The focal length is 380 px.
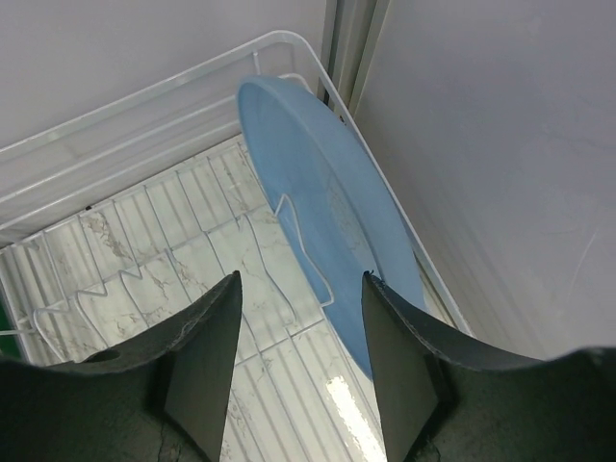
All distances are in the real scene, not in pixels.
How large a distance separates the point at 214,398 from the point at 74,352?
11.06 inches

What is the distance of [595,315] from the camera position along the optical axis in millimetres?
205

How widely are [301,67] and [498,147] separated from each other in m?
0.165

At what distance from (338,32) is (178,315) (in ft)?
0.813

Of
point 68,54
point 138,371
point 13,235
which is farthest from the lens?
point 13,235

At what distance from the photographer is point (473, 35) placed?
190 millimetres

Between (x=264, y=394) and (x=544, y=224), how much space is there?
24.5cm

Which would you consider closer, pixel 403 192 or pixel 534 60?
pixel 534 60

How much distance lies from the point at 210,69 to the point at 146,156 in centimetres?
10.0

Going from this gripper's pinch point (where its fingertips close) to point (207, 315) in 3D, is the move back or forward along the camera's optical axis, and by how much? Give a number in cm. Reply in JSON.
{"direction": "back", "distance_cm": 4.6}

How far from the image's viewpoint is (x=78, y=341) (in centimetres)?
32.1

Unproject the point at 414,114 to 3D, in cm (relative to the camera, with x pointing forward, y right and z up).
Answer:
(27.8, 8.0, 8.7)

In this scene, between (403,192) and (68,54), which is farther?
(403,192)

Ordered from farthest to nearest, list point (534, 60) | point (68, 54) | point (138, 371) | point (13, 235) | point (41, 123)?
point (13, 235)
point (41, 123)
point (68, 54)
point (534, 60)
point (138, 371)

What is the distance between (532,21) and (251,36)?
0.166m

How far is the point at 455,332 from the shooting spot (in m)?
0.090

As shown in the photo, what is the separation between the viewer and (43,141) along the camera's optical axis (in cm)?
24.2

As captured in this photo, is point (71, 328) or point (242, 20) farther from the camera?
point (71, 328)

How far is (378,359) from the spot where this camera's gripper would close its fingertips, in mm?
45

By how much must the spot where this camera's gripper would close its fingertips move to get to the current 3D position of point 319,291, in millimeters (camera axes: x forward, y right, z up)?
(173, 13, -30)

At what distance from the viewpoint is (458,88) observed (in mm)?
219

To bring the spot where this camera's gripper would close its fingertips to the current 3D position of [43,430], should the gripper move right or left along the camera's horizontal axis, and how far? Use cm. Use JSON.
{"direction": "left", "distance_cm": 2.8}

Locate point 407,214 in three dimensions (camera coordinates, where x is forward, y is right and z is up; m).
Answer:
(0.374, 0.101, 0.018)

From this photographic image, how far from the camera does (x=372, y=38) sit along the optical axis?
0.890ft

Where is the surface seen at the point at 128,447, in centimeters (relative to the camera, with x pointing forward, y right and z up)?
(6.1, -2.9, -3.5)

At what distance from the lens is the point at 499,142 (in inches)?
8.30

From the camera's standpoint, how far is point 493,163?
224mm
